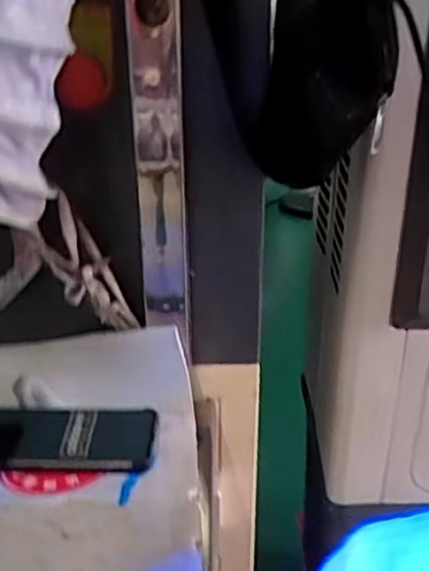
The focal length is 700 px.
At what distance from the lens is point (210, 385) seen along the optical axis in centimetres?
70.6

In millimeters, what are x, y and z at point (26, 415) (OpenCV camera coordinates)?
(-171, 121, 638)

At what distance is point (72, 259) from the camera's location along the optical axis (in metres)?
0.573

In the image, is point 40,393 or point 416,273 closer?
point 40,393

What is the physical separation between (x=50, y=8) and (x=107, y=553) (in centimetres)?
36.7

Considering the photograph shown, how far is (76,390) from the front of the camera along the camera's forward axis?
2.145 feet

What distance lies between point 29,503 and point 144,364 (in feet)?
0.528

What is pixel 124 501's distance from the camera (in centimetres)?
55.4

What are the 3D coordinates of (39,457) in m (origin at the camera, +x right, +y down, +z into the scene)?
(-0.151, 0.151, 0.599)

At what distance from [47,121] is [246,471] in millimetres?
448

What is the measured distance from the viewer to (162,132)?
1.564m

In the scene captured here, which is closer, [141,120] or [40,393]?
[40,393]

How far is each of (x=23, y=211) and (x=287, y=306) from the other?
719 mm

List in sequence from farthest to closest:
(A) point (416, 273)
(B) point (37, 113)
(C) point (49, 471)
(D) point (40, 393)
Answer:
(A) point (416, 273) > (D) point (40, 393) > (C) point (49, 471) > (B) point (37, 113)

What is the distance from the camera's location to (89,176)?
686mm

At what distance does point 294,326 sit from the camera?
118.9 centimetres

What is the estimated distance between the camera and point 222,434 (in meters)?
0.735

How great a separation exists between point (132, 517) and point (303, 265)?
2.172 ft

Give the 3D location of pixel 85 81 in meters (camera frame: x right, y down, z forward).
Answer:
(-0.095, -0.148, 0.548)

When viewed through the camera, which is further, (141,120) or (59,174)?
(141,120)

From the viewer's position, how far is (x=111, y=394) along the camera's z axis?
0.645m

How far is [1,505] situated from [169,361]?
0.189 meters

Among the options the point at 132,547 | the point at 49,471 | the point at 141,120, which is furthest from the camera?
the point at 141,120
